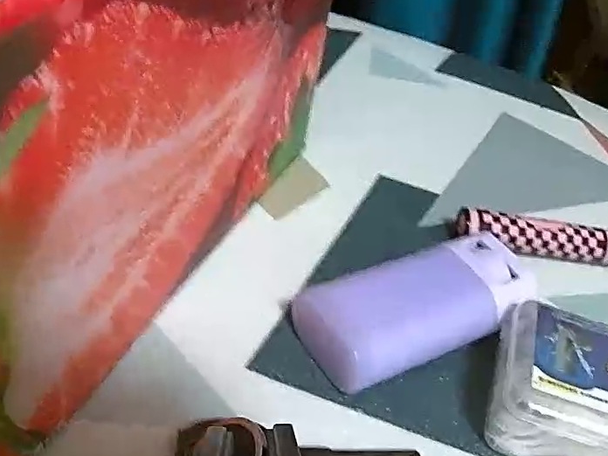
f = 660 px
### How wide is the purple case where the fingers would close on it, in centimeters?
3.8 cm.

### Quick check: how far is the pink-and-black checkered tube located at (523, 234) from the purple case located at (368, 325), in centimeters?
10.9 cm.

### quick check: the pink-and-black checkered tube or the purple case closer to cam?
The purple case.

